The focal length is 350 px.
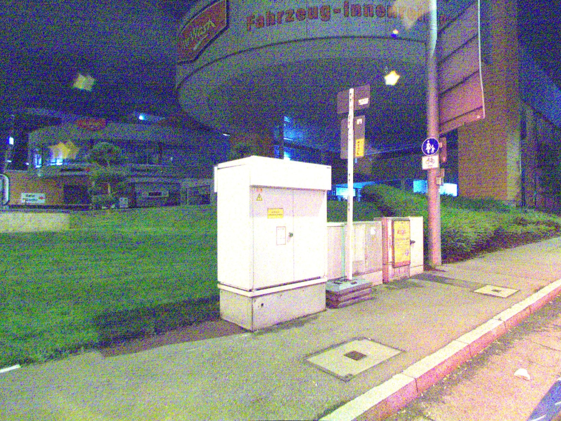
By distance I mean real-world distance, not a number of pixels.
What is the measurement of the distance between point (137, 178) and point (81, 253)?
189ft

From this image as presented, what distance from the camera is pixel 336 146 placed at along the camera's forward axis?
55132 millimetres

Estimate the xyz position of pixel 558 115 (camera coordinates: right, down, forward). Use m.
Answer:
(32.58, -10.74, 39.85)

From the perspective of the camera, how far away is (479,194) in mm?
24722

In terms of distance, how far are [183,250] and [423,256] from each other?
19.0ft

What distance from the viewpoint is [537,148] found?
33.7 metres

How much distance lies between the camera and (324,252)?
17.2ft

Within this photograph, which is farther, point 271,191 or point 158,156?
point 158,156

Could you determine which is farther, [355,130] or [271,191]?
[355,130]

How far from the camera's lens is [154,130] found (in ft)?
162

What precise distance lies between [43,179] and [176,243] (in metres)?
60.0

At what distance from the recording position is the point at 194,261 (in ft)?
21.0

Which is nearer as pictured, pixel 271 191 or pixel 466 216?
pixel 271 191

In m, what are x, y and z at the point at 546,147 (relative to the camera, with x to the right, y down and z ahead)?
(27.96, -6.37, 35.76)

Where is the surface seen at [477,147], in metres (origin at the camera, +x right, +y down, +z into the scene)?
(14.29, -4.37, 24.86)

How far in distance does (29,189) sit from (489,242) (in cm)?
6272

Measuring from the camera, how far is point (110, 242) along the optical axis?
21.6ft

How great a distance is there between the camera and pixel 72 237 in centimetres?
639

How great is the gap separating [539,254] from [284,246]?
9.40 metres

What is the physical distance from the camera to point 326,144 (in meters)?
53.5

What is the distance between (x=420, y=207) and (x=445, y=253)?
8.74 ft

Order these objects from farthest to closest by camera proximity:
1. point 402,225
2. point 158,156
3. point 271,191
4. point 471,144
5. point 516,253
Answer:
point 158,156, point 471,144, point 516,253, point 402,225, point 271,191

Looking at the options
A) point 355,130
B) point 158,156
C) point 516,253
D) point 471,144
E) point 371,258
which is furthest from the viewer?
point 158,156
